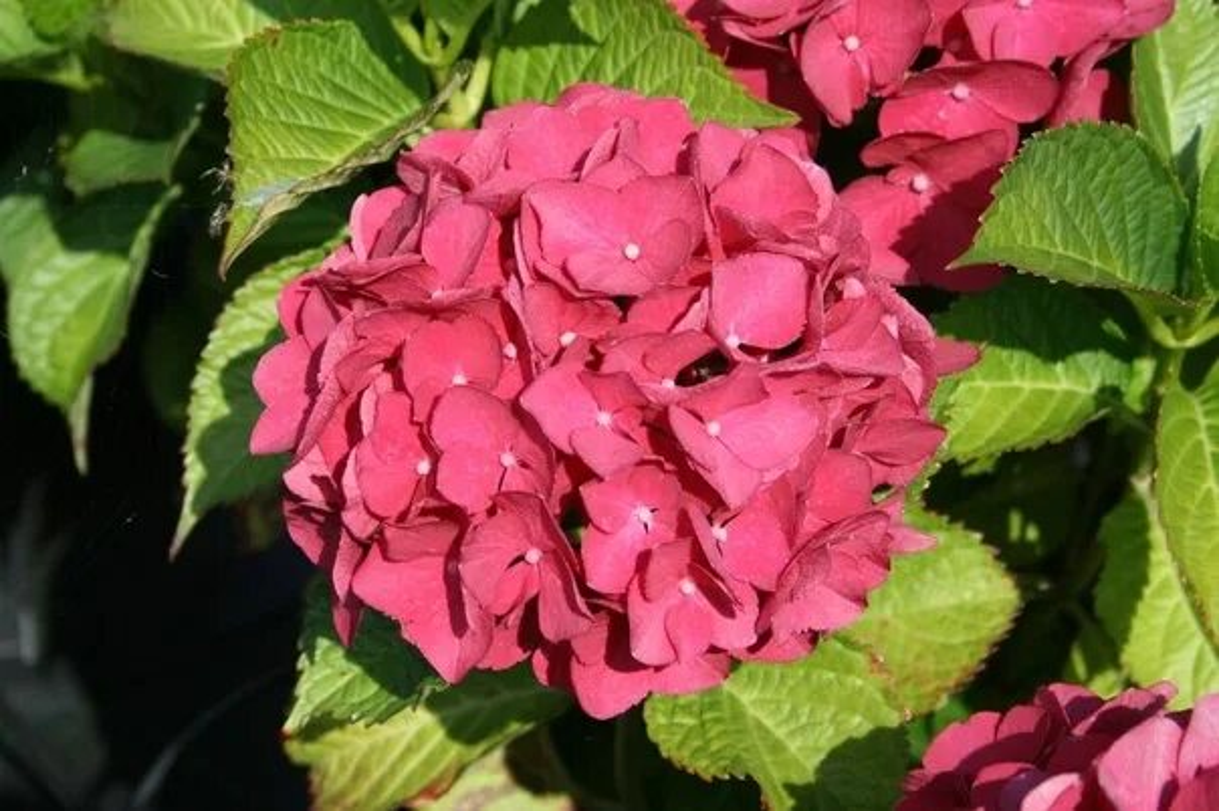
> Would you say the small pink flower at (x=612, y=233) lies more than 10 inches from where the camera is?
yes
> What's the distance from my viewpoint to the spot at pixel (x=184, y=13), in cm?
approx. 75.8 centimeters
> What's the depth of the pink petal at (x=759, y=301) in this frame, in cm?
approx. 60.6 centimeters
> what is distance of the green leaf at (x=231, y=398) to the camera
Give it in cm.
approx. 75.3 centimeters
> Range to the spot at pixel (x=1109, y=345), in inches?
approx. 29.6 inches
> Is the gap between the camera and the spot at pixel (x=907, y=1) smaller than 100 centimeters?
yes
